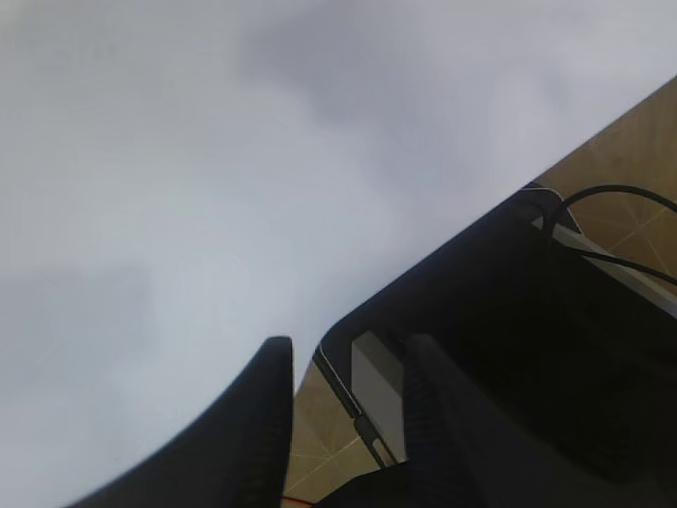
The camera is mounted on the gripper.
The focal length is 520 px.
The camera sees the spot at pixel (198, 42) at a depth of 292 millimeters.
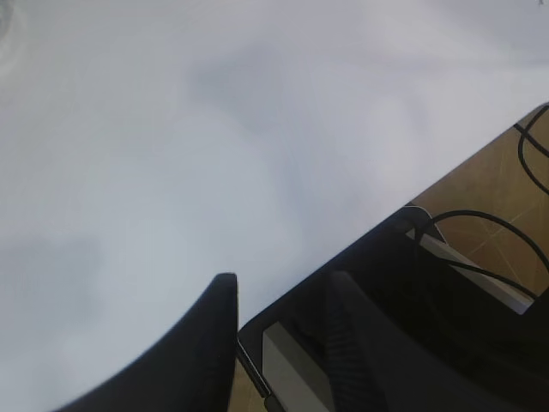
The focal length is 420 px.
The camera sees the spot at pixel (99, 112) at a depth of 303 millimeters.
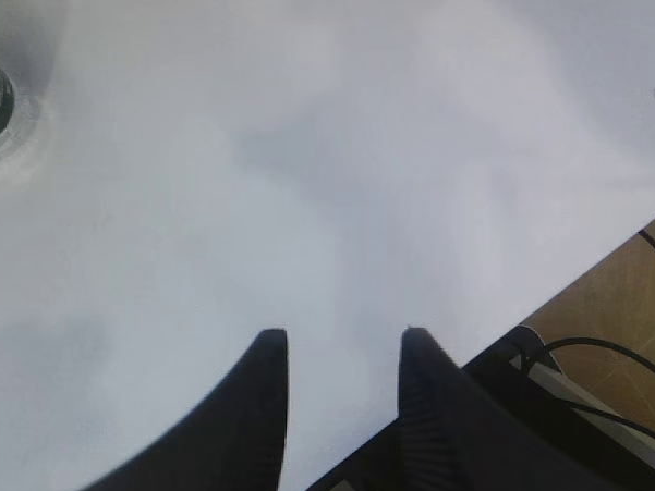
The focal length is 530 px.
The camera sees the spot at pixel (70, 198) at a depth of 322 millimeters.
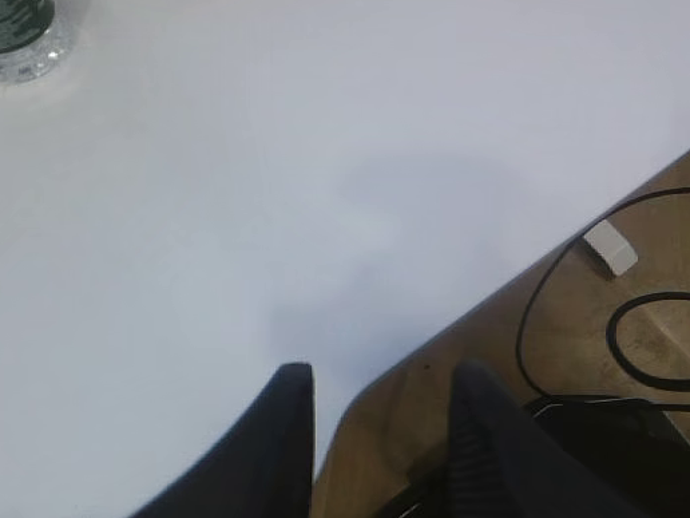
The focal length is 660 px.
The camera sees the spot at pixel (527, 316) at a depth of 1189 millimeters.
